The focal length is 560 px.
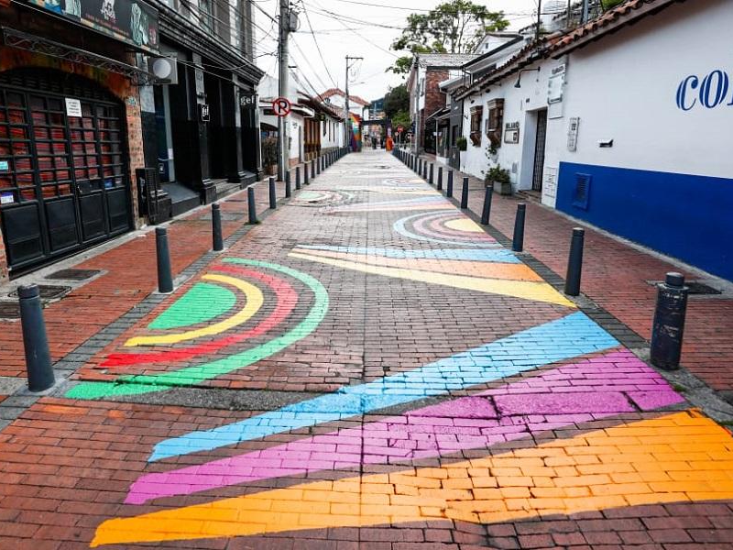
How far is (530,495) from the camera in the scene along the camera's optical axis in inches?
130

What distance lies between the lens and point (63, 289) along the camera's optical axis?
7.28m

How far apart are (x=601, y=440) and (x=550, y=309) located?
2.96 meters

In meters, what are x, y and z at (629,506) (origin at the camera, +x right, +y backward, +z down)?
(1.51, -3.21, 1.33)

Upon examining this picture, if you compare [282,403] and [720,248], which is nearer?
[282,403]

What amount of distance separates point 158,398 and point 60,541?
1.59 m

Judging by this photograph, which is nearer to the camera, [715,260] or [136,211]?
[715,260]

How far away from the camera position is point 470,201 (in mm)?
16521

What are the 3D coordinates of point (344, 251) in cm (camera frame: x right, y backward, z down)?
(-39, -976, -41)

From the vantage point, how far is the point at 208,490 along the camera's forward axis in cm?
335

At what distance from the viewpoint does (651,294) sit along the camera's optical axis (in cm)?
717

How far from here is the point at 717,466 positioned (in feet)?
11.7

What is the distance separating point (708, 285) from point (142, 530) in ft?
24.3

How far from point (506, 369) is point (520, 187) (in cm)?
1383

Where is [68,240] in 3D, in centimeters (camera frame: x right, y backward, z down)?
(-482, -901, -56)

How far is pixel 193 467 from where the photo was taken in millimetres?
3574

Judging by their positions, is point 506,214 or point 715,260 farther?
point 506,214

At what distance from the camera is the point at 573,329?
236 inches

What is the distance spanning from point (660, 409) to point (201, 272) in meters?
6.22

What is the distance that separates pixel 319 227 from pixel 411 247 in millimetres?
2792

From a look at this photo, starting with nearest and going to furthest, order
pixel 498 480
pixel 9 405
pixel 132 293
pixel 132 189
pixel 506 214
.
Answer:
pixel 498 480
pixel 9 405
pixel 132 293
pixel 132 189
pixel 506 214

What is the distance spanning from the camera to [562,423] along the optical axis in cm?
409

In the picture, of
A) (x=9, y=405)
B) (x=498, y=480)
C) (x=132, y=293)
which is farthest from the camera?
(x=132, y=293)
